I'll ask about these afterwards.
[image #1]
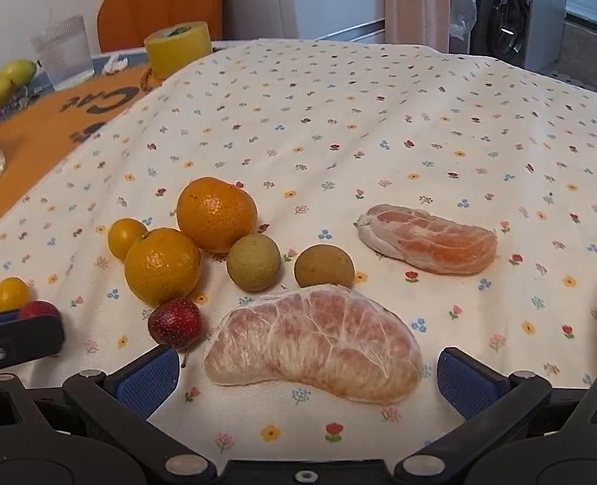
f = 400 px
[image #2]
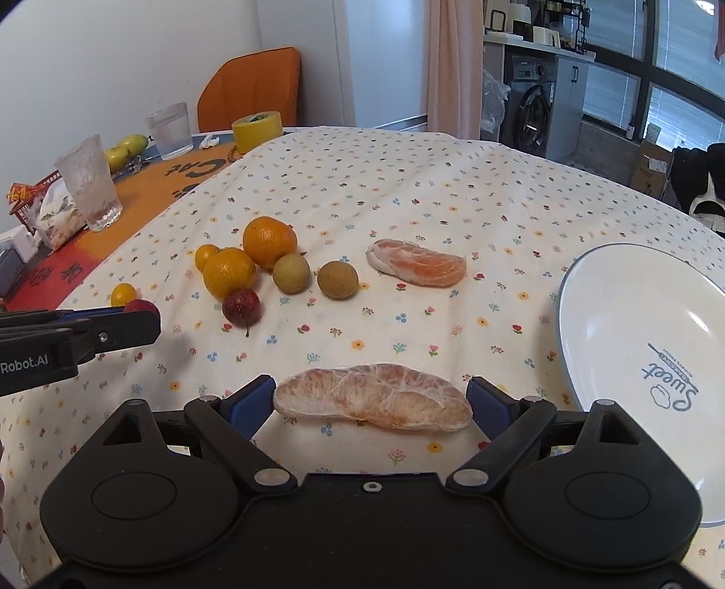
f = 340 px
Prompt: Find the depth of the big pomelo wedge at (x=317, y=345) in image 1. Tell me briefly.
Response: Looks like 0.159 meters.

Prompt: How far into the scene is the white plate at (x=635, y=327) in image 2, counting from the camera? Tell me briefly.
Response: Estimated at 0.186 meters.

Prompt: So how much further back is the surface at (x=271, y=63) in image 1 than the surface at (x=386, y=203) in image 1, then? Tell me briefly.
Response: Around 0.178 meters deeper.

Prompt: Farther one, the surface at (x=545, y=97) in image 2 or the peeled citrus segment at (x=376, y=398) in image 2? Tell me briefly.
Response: Looks like the surface at (x=545, y=97) in image 2.

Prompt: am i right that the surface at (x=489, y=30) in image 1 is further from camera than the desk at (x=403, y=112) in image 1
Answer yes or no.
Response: Yes

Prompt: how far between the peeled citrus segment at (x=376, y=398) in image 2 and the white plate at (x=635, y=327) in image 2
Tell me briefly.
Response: approx 0.193 meters

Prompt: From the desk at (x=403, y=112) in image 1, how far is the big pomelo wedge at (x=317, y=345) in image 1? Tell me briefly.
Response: Just about 0.209 meters.

